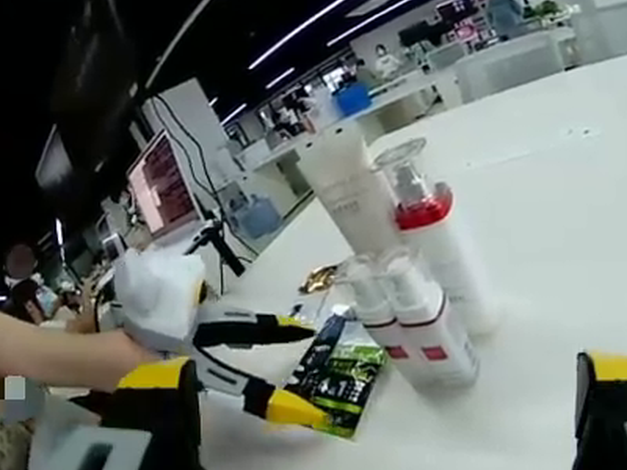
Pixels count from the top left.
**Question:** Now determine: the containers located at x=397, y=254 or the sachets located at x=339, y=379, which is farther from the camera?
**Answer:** the sachets

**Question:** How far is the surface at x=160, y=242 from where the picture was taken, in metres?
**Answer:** about 0.859 m

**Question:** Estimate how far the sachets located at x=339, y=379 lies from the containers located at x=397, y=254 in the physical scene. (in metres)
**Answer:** about 0.162 m

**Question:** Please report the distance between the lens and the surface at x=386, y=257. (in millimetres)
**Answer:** about 195 mm

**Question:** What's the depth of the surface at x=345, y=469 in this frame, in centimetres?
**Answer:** about 20.5 cm

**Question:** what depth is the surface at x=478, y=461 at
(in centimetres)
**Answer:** about 15.2 cm

